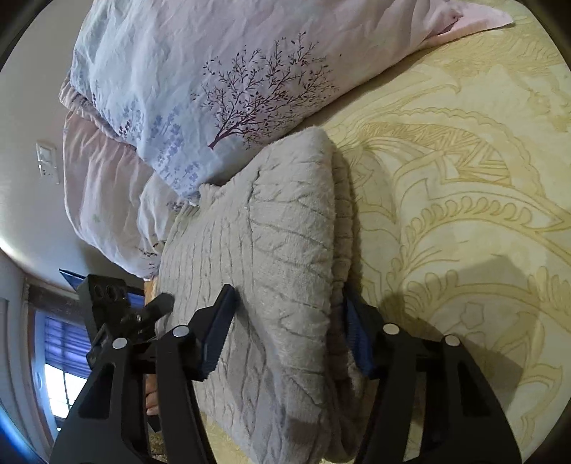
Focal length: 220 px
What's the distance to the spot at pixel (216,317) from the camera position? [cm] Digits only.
8.8
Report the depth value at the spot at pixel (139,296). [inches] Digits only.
36.5
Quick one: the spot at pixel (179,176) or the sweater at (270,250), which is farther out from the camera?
spot at pixel (179,176)
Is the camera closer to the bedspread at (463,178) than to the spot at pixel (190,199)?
Yep.
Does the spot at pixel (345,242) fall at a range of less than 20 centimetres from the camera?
Yep.
